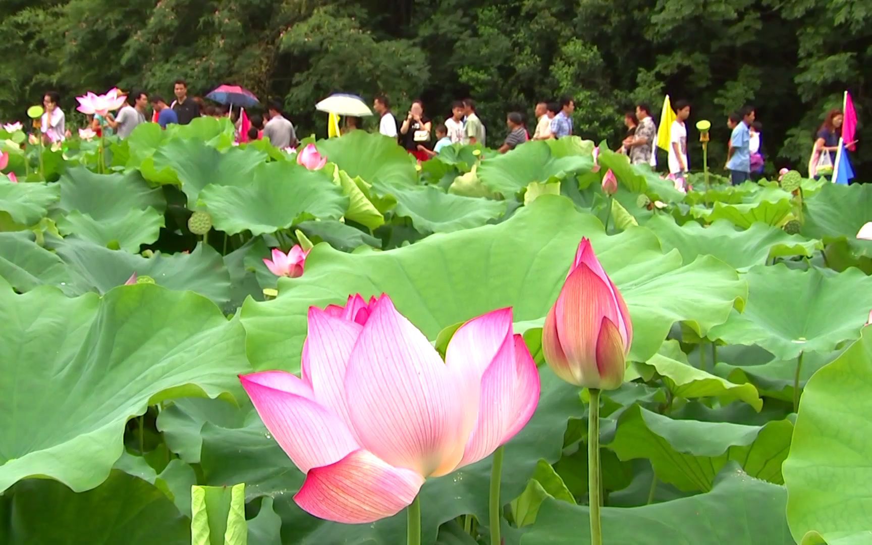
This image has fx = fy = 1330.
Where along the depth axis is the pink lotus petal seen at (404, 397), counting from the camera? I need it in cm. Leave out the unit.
103.0

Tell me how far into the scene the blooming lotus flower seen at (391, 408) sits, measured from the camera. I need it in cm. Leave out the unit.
102.9

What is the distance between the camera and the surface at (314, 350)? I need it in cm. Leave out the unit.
103.6

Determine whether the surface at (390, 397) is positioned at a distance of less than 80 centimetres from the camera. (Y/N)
N.

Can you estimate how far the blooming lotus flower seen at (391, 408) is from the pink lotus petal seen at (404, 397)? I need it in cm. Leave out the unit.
1.3

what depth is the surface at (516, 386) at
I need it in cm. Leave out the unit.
103.6

